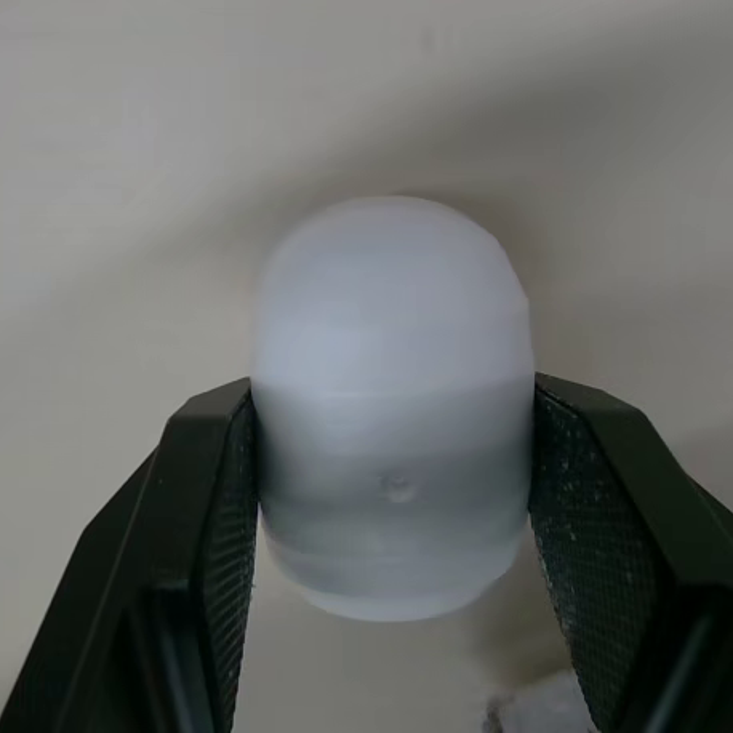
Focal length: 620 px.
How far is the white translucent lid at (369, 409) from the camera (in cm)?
8.4
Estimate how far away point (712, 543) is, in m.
0.061
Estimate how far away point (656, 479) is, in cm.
6.6
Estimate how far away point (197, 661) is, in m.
0.063
